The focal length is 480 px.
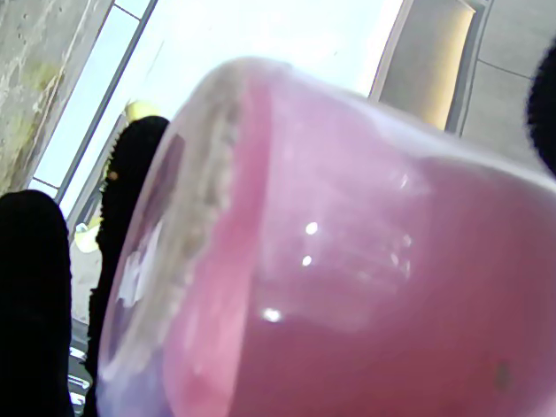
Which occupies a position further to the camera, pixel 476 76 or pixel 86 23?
pixel 476 76

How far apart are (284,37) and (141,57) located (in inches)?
7.73

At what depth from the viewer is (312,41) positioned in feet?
2.271

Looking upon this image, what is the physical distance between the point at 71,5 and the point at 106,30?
181 mm

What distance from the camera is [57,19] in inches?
15.16

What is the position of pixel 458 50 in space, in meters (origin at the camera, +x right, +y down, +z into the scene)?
(0.276, -0.242, 0.779)

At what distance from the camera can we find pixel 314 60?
0.690m

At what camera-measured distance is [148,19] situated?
61.6cm

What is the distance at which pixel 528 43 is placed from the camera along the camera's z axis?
830 millimetres

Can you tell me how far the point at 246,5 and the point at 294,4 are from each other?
69 mm

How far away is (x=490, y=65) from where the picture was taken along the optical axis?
801mm

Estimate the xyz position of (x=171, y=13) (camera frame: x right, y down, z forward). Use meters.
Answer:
(-0.137, -0.248, 0.629)

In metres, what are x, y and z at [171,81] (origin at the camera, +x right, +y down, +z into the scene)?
(-0.137, -0.162, 0.624)

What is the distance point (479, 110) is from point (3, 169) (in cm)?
68.5

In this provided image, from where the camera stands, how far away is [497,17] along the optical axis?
810 millimetres

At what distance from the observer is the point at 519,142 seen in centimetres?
80.6

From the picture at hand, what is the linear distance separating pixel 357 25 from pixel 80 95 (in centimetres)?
39.8

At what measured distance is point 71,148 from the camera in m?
0.558

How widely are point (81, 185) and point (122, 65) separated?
15.7 centimetres
